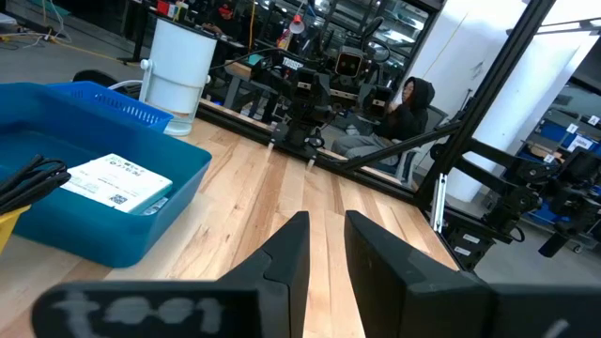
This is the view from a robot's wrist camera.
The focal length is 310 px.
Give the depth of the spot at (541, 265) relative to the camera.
Approximately 334.5cm
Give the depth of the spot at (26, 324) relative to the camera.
Approximately 20.9cm
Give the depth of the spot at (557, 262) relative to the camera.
Approximately 370.2cm
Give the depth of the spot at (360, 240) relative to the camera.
Approximately 8.5cm
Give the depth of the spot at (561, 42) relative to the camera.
Approximately 342.3cm
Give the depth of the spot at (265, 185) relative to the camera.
Approximately 55.3cm
